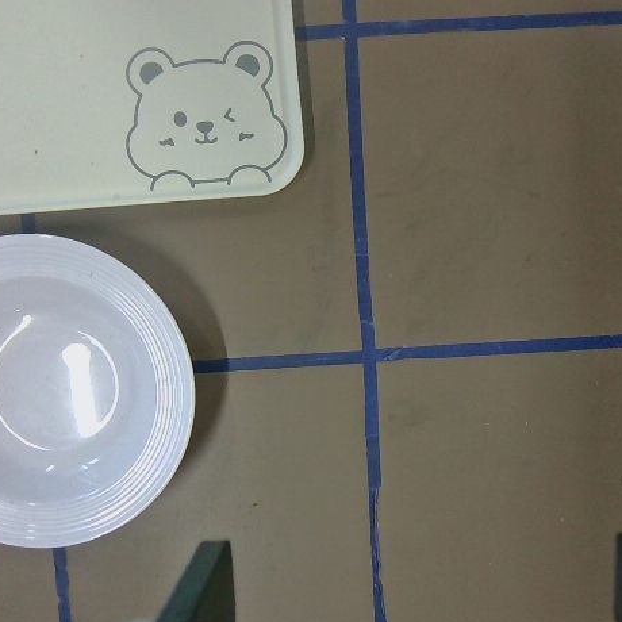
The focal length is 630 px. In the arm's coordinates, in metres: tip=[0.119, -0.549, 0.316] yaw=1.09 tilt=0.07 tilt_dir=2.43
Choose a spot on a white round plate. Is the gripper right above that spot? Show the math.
White round plate: pixel (65, 372)
Where the gripper would land: (384, 391)
Error right in the picture ≈ -0.237 m
Error up in the picture ≈ 0.020 m
Picture right, in the arm's axes = (cos(yaw), sin(yaw)) = (cos(1.09), sin(1.09)) = (0.462, 0.887)
Picture up, in the arm's axes = (-sin(yaw), cos(yaw)) = (-0.887, 0.462)
Move = error right × picture right + error up × picture up = -0.237 × (0.462, 0.887) + 0.020 × (-0.887, 0.462) = (-0.127, -0.201) m
Target = tip + move = (0.119, -0.549) + (-0.127, -0.201) = (-0.008, -0.750) m
Distance to move = √((-0.127)² + (-0.201)²) = 0.238 m
Lined up (within 0.02 m)? 0.238 ≥ 0.02, so no
